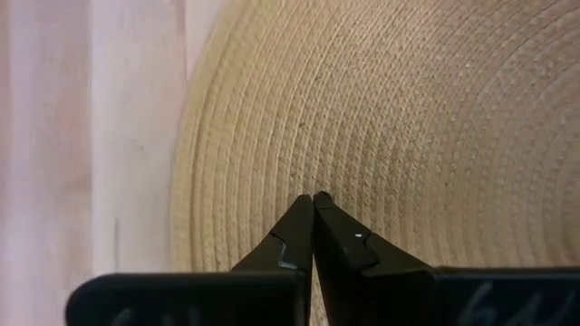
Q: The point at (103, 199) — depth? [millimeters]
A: roughly 122 mm
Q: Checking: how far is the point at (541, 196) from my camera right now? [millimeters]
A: roughly 116 mm
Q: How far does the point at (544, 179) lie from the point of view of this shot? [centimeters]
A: roughly 11.5 cm
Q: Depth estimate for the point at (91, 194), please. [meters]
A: roughly 0.123 m
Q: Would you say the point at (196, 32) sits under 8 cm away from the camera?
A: no
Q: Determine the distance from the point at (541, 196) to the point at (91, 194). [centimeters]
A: roughly 18.3 cm
